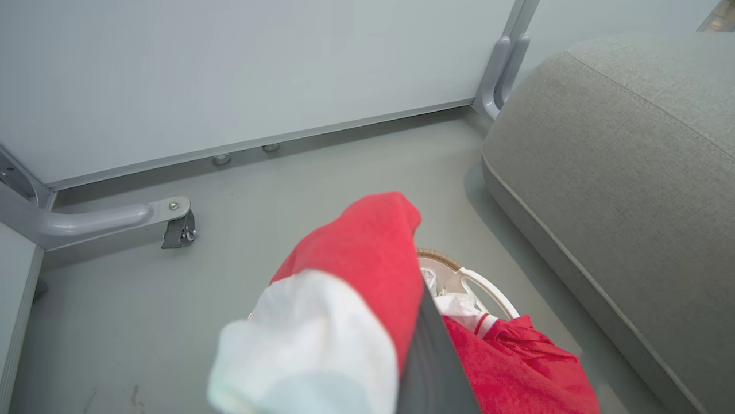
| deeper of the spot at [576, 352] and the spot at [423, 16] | the spot at [423, 16] |
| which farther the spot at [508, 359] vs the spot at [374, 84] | the spot at [374, 84] |
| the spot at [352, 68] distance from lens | 533 millimeters |
